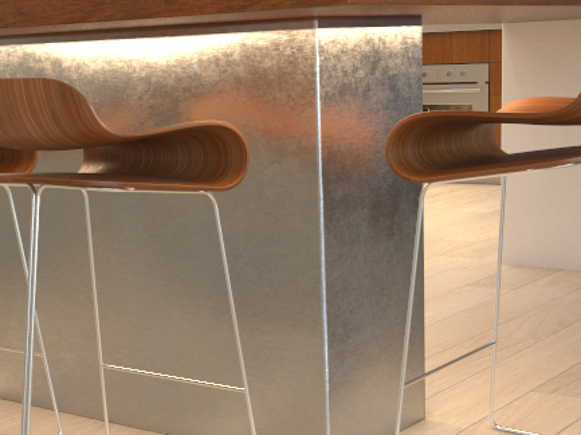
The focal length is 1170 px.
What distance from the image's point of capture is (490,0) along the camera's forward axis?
192cm

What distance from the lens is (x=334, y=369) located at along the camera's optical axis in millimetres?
2217

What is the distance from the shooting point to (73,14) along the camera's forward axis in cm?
189

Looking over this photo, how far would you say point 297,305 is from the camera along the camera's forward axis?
7.27ft

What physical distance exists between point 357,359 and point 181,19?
759mm

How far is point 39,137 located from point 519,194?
266cm

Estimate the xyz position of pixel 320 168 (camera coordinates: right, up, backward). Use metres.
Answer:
(0.05, 0.09, -2.14)

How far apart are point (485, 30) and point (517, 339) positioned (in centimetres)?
364

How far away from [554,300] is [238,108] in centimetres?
175

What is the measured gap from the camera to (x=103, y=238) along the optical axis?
2495 millimetres

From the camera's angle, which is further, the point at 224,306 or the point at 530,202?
the point at 530,202

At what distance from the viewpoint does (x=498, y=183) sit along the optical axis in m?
6.66

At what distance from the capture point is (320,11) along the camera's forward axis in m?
1.81

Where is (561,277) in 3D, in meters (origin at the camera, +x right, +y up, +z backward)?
(0.92, -0.21, -4.00)

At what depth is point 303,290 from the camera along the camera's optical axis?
7.22 feet

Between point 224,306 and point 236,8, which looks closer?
point 236,8

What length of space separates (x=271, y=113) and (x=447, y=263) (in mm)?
2254

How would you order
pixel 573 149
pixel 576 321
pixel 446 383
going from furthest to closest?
pixel 576 321 > pixel 446 383 > pixel 573 149

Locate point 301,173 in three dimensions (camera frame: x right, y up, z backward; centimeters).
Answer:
(2, 8, -217)

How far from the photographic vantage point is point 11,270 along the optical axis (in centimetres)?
269

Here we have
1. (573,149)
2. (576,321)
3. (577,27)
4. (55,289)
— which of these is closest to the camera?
(573,149)

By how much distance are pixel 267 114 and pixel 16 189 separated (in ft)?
2.41
